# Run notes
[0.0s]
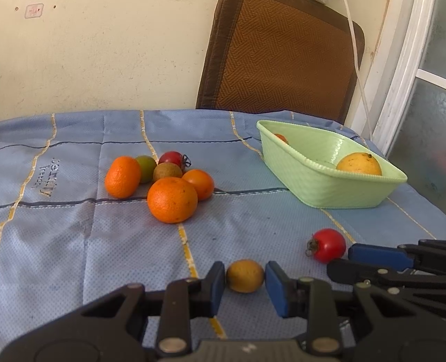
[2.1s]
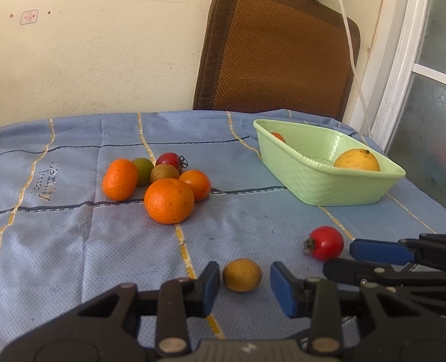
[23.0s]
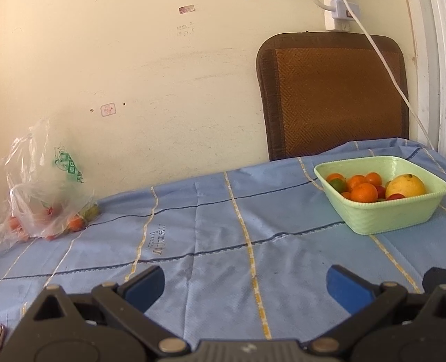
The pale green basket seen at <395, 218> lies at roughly 26.3 cm from the camera.
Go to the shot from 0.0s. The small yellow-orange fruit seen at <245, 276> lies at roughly 14.4 cm from the camera.
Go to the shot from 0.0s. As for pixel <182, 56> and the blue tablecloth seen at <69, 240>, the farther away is pixel <182, 56>.
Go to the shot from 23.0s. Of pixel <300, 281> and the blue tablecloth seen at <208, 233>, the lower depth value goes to pixel <300, 281>.
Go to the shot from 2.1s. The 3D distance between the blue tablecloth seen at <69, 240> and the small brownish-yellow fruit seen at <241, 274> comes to 13.1 cm.
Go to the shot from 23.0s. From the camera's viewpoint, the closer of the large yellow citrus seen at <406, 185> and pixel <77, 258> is the large yellow citrus seen at <406, 185>.
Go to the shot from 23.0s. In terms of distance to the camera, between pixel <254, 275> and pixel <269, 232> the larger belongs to pixel <269, 232>.
